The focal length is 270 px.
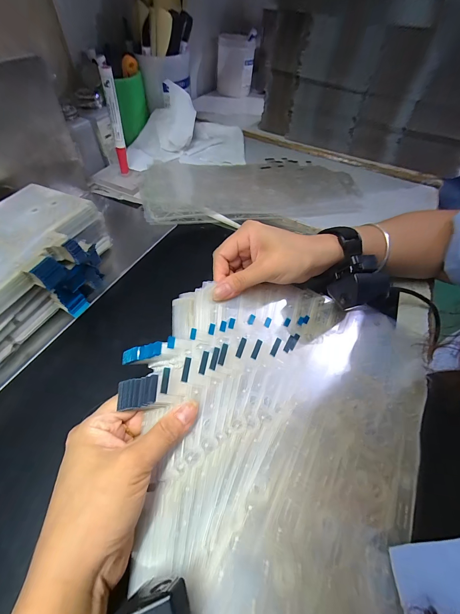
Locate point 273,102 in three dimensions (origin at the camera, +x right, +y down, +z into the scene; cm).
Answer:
(9.8, -45.7, 59.6)

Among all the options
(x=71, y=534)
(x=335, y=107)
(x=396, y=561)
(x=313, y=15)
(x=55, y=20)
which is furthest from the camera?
(x=335, y=107)

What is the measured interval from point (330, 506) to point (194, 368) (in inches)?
5.60

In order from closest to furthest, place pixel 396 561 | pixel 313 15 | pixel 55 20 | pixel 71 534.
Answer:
pixel 71 534 → pixel 396 561 → pixel 55 20 → pixel 313 15

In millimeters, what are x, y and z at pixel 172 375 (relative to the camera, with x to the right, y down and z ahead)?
(-47, 56, 218)

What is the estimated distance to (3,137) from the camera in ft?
1.090

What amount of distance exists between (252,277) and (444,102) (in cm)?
51.5

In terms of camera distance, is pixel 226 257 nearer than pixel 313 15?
Yes

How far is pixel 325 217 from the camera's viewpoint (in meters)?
0.442

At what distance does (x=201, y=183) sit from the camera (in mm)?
470

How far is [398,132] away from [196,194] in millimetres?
413

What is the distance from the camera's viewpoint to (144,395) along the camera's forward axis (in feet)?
0.664

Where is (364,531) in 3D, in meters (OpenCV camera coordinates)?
(0.094, 0.158, 0.187)

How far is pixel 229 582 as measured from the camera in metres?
0.163

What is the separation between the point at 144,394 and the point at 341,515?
168 millimetres

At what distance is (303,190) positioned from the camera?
48.7cm

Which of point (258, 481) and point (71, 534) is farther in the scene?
point (258, 481)

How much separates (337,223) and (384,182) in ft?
0.591

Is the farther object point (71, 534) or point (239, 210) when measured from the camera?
point (239, 210)

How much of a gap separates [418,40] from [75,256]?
61.7 centimetres

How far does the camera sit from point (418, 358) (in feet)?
0.940

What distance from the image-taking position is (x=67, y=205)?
1.004ft

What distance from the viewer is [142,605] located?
12.9 cm
